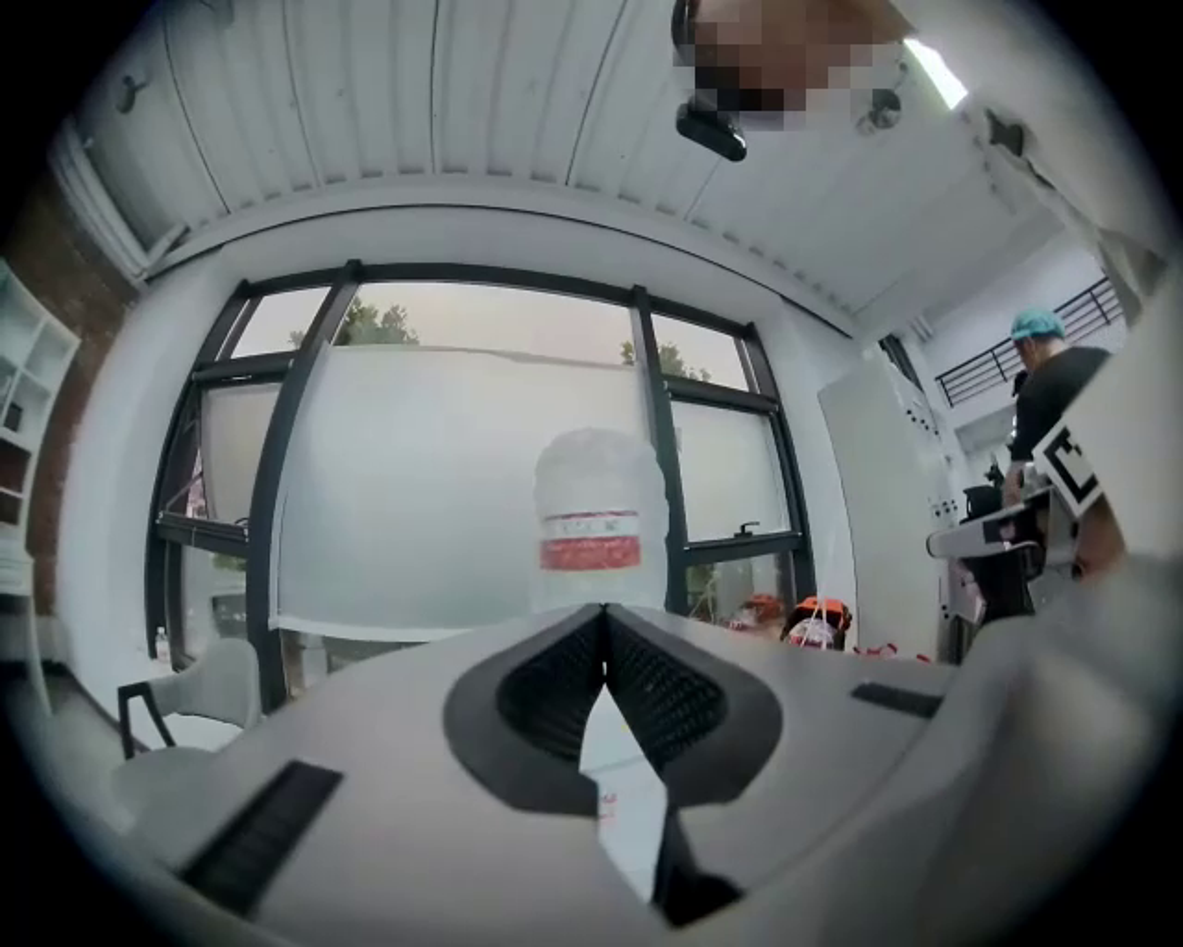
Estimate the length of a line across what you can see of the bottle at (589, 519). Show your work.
True size ≈ 24.9 cm
Edges: (538, 519), (667, 521)
Size in the image = √((667 − 538)² + (521 − 519)²) = 129 px
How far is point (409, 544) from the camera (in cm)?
91.4
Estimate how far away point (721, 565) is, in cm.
135.3
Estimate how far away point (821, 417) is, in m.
1.30
